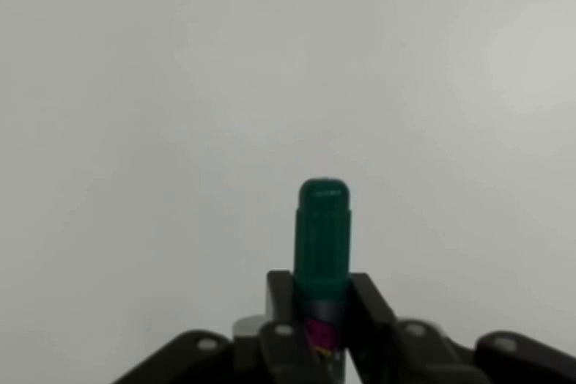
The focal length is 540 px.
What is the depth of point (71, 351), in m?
0.284
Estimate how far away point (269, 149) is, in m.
0.298
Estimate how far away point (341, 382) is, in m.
0.164
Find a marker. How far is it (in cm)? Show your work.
Position in the image: (325, 215)
Edges: (294, 282), (348, 283)
Span in the image = √((348 - 294)² + (283 - 282)²) = 54 px
Real span ≈ 1.6 cm
Distance from the camera = focal length · real span / span in the image = 540 · 1.6 / 54 = 16.0 cm
